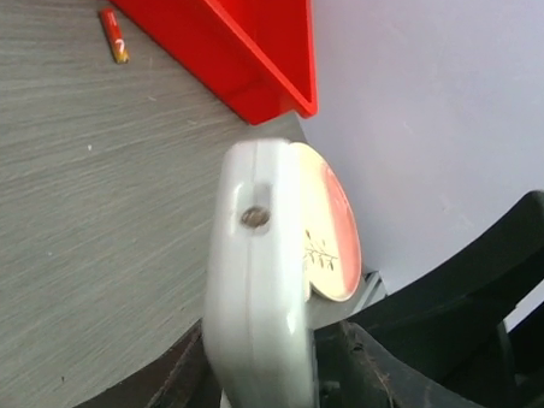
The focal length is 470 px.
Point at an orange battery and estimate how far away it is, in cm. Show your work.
Position in the image: (110, 21)
Endpoints: (105, 8), (123, 63)
Apparent size = sqrt((123 - 105)^2 + (63 - 8)^2) = 58 px
Actual size ≈ 4.5 cm
Depth = focal length * actual size / apparent size = 470 * 4.5 / 58 = 36.5 cm
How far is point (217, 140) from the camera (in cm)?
47.6
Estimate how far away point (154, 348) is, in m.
0.34
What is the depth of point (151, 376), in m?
0.10
